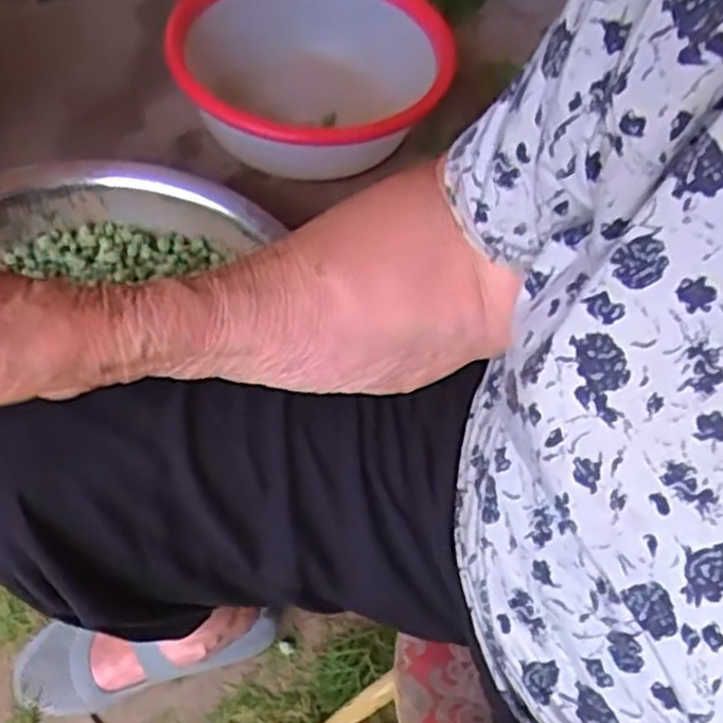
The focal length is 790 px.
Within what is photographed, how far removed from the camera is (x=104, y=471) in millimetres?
358

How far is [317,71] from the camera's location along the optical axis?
3.701 feet

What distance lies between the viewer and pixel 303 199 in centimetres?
112.6

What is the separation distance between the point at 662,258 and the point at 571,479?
0.079 meters

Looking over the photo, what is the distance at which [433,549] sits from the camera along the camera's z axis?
0.416 m

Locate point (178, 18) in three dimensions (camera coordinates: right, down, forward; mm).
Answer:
(-235, -434, 1032)

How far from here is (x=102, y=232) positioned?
854 mm

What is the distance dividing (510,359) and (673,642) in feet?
0.374

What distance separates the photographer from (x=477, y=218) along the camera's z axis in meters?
0.341

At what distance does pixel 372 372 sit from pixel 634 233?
0.155 metres

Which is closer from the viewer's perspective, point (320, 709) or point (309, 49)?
point (320, 709)

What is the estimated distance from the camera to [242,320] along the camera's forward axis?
0.341m

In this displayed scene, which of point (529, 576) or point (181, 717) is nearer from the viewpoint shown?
point (529, 576)

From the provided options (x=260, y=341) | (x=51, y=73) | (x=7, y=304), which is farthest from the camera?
(x=51, y=73)

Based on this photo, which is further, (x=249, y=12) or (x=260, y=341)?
(x=249, y=12)

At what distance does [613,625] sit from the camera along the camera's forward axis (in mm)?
288

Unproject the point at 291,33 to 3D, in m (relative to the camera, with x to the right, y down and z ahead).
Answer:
(-0.099, -0.442, 1.115)

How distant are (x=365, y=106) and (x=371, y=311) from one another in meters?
0.856

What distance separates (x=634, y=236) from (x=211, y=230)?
658mm

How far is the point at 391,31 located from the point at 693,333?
1.017 meters

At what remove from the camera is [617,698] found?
0.956 feet

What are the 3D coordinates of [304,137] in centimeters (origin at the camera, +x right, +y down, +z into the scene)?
(-7.0, -26.5, 97.0)

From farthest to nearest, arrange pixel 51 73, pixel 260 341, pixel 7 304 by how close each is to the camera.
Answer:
1. pixel 51 73
2. pixel 260 341
3. pixel 7 304
